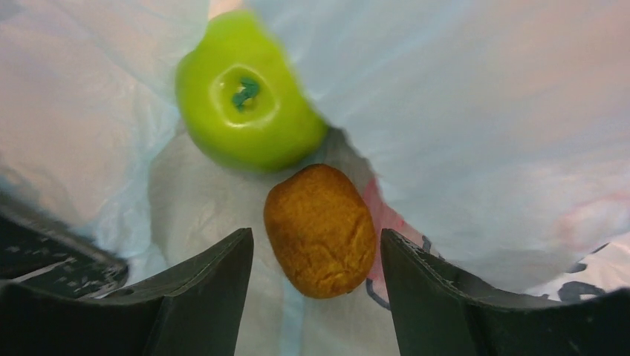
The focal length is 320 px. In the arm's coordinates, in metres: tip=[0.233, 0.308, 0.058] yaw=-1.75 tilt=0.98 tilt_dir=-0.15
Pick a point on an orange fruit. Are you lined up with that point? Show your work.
Orange fruit: pixel (321, 230)
Going straight down, the gripper lands at: (317, 239)
Error right in the image ≈ 0.002 m
Error up in the image ≈ 0.004 m
Image right, in the arm's axes = (cos(yaw), sin(yaw)) = (cos(-1.75), sin(-1.75)) = (-0.178, -0.984)
Image up, in the arm's axes = (-sin(yaw), cos(yaw)) = (0.984, -0.178)
Move = error right × image right + error up × image up = 0.002 × (-0.178, -0.984) + 0.004 × (0.984, -0.178) = (0.004, -0.003) m
Target = tip + move = (0.233, 0.308) + (0.004, -0.003) = (0.237, 0.305) m
Length of the move = √(0.004² + (-0.003)²) = 0.005 m
Lined up (within 0.02 m)? 0.005 < 0.02, so yes
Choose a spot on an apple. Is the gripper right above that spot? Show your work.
Apple: pixel (248, 92)
Going straight down, the gripper lands at: (317, 239)
Error right in the image ≈ -0.030 m
Error up in the image ≈ 0.067 m
Image right, in the arm's axes = (cos(yaw), sin(yaw)) = (cos(-1.75), sin(-1.75)) = (-0.178, -0.984)
Image up, in the arm's axes = (-sin(yaw), cos(yaw)) = (0.984, -0.178)
Move = error right × image right + error up × image up = -0.030 × (-0.178, -0.984) + 0.067 × (0.984, -0.178) = (0.071, 0.018) m
Target = tip + move = (0.233, 0.308) + (0.071, 0.018) = (0.304, 0.326) m
Length of the move = √(0.071² + 0.018²) = 0.073 m
Lined up (within 0.02 m)? 0.073 ≥ 0.02, so no
